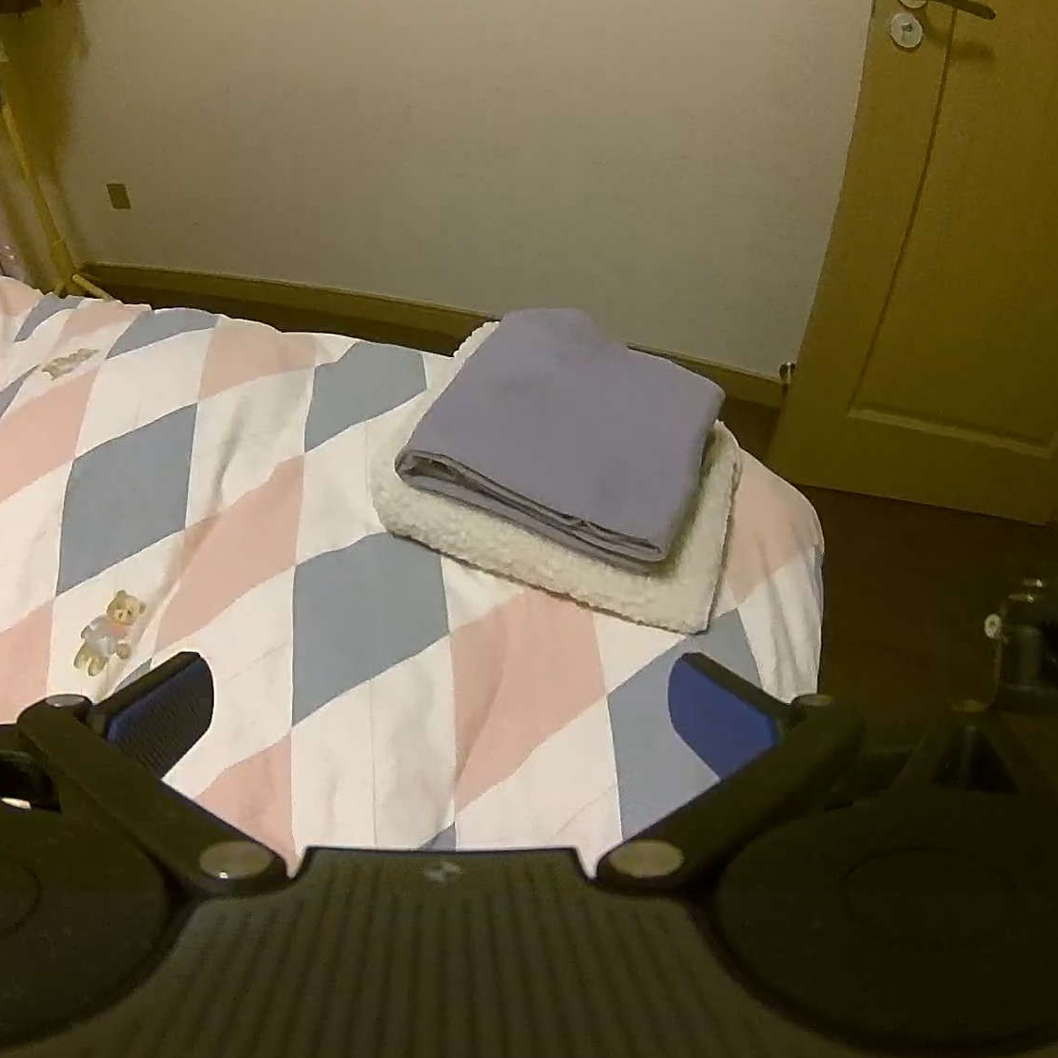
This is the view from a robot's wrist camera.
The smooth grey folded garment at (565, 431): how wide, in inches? 8.3 in
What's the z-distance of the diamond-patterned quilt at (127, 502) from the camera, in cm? 62.6 cm
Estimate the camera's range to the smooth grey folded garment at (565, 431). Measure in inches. 20.4 in
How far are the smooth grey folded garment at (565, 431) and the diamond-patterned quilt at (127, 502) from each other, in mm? 412 mm
